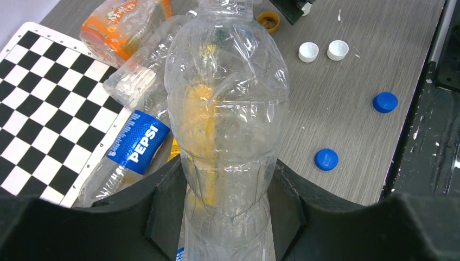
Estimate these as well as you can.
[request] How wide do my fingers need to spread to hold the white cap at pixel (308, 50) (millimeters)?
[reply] 32
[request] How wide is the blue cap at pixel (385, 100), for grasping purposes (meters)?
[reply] 0.033
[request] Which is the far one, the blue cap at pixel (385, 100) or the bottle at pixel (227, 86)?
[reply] blue cap
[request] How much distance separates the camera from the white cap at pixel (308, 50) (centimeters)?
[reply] 38.4
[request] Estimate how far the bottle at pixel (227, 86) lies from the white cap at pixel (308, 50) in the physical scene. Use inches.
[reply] 13.5
